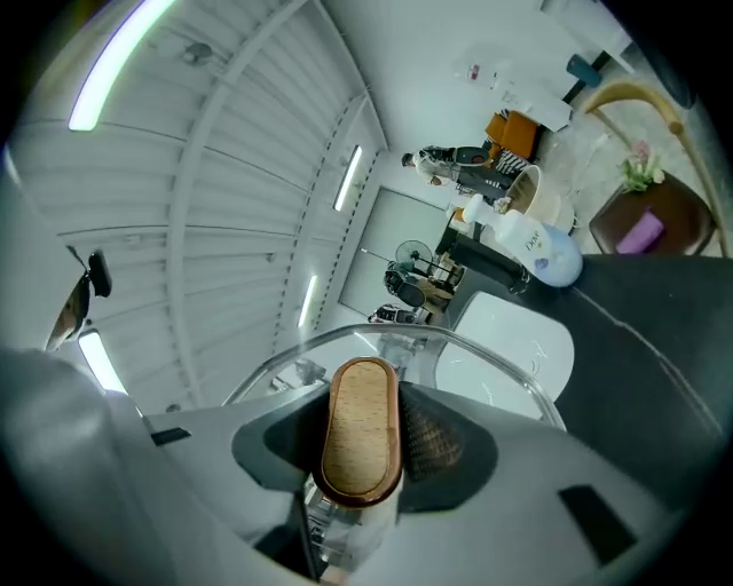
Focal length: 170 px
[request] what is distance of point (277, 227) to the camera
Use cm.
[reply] 210.5 cm or so.
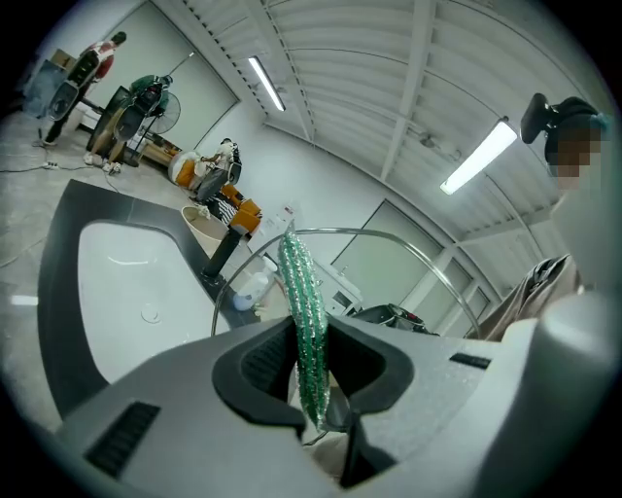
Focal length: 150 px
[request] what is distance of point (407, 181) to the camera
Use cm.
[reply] 235.1 cm or so.
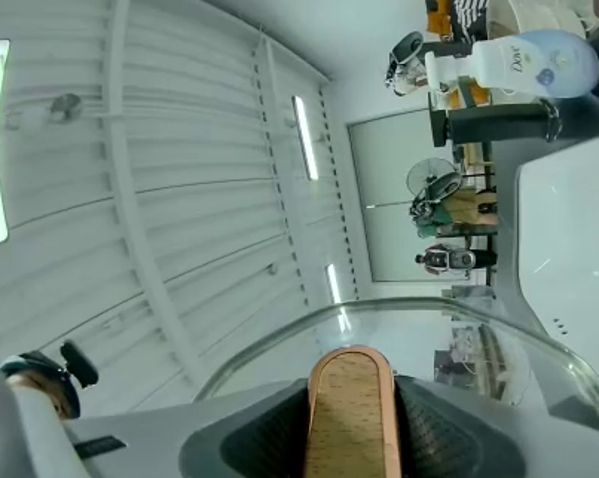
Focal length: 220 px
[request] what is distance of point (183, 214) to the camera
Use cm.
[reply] 203.1 cm or so.
